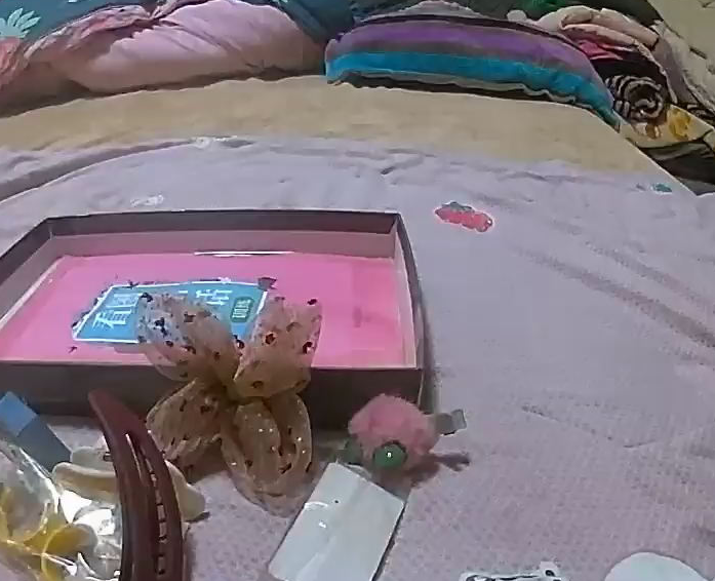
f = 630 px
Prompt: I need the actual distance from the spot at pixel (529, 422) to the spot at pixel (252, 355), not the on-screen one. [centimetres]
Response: about 16.0 centimetres

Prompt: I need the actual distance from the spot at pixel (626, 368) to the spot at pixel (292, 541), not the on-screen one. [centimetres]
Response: about 26.2 centimetres

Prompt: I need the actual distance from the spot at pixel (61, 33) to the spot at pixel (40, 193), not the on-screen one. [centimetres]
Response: about 80.2 centimetres

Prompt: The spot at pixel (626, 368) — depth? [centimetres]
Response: about 39.3 centimetres

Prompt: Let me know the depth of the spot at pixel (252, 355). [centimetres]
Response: about 28.0 centimetres

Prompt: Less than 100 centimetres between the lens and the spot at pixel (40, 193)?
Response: yes

